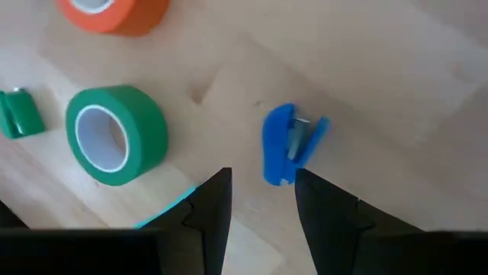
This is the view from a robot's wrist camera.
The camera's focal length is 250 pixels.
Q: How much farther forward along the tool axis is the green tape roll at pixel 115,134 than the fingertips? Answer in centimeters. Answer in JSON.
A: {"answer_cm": 6.2}
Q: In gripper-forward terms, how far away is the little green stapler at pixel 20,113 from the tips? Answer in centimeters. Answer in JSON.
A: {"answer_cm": 8.9}
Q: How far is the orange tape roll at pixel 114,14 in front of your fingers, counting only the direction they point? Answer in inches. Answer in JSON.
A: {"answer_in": 1.6}
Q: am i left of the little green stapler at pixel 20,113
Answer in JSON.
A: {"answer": false}
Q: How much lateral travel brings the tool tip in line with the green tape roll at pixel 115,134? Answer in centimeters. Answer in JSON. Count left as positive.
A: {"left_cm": 9.7}
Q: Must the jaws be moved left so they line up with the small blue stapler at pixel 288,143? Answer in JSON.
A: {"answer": false}
